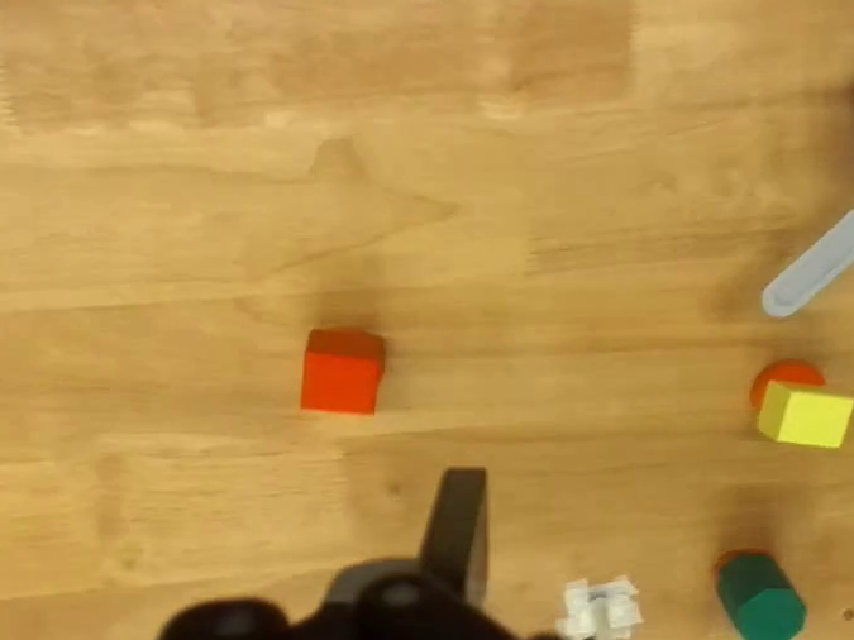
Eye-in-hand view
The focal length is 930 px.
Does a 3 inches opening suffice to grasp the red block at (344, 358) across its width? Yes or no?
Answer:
yes
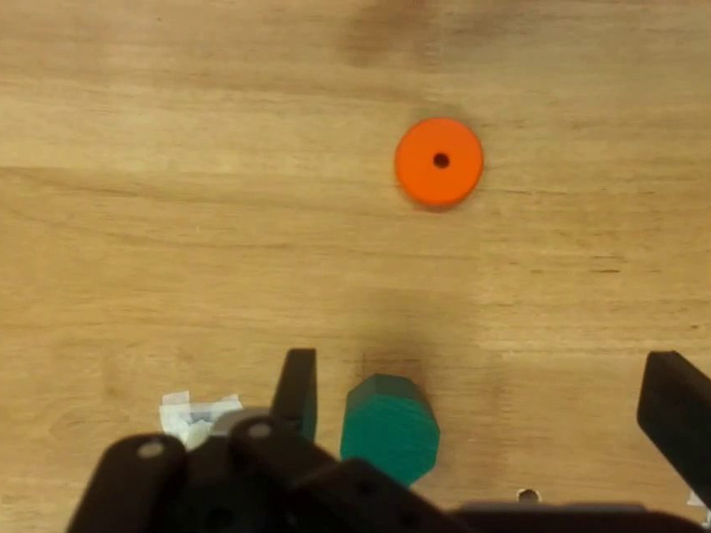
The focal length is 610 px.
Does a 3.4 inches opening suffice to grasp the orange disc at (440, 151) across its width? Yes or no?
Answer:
yes
